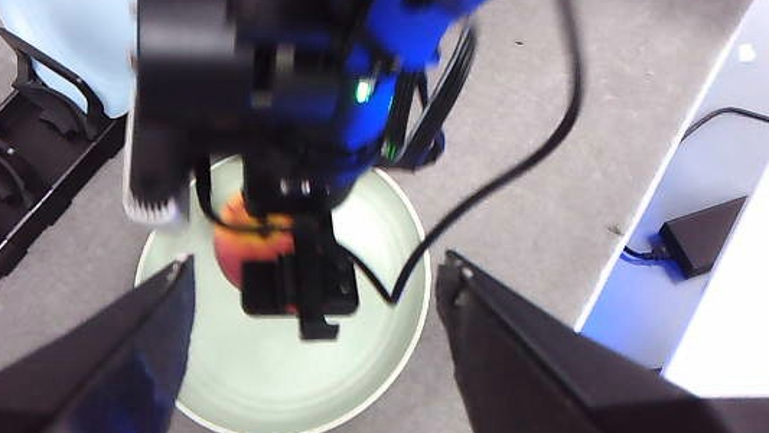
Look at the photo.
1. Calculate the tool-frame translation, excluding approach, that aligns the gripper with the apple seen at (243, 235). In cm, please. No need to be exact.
Left by 4 cm and down by 10 cm.
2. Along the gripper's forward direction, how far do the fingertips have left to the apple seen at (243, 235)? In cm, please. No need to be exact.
Approximately 20 cm.
